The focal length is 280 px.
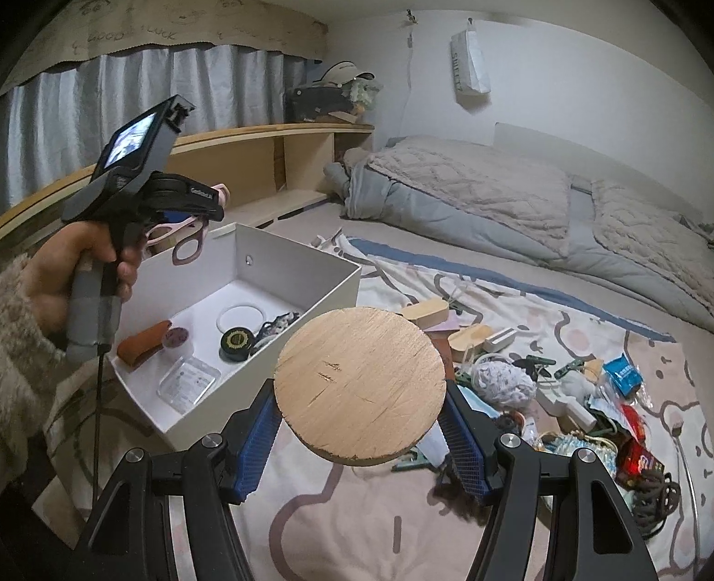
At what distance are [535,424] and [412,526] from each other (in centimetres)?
18.2

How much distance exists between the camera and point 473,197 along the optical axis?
76.7cm

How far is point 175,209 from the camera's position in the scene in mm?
189

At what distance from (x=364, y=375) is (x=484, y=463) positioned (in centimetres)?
5.2

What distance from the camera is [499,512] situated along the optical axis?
1.73 inches

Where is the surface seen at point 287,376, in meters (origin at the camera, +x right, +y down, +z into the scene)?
(-0.025, 0.031, 0.098)

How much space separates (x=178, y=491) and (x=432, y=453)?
0.804 ft

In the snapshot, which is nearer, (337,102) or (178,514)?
(178,514)

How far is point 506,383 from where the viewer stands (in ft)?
0.896

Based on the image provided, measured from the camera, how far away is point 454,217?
77.4 centimetres

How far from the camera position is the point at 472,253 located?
737mm

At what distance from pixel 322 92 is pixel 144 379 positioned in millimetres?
1181

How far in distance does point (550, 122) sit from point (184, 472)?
1.328 metres

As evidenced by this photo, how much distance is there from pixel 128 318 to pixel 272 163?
36.56 inches

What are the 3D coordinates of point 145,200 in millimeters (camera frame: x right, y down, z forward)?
(-149, -67, 153)

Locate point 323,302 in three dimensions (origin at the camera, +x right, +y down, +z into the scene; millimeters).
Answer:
(-35, 12, 299)

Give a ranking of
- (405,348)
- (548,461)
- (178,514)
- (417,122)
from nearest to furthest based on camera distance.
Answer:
1. (548,461)
2. (405,348)
3. (178,514)
4. (417,122)

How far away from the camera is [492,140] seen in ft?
3.169

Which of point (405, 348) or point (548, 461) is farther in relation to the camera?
point (405, 348)

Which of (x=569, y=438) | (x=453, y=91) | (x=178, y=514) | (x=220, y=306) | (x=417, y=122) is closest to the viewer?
(x=178, y=514)

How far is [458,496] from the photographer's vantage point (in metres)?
0.201

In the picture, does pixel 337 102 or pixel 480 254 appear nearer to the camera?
pixel 480 254

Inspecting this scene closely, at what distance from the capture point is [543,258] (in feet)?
2.232
